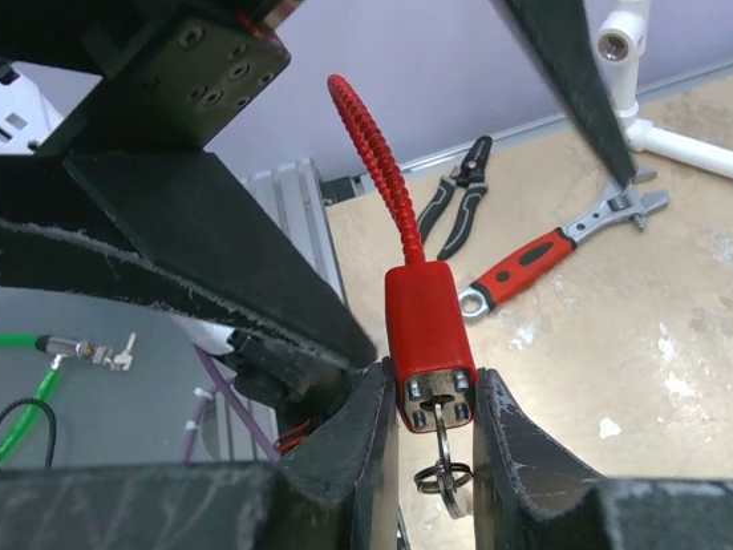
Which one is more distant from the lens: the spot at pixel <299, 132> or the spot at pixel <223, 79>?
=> spot at pixel <299, 132>
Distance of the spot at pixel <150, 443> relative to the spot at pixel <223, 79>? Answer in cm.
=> 46.3
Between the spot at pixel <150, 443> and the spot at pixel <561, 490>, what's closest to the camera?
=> spot at pixel <561, 490>
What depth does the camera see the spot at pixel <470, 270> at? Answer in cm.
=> 56.3
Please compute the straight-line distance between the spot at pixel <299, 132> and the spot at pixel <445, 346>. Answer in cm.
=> 57.9
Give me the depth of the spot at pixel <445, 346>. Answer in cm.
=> 12.7
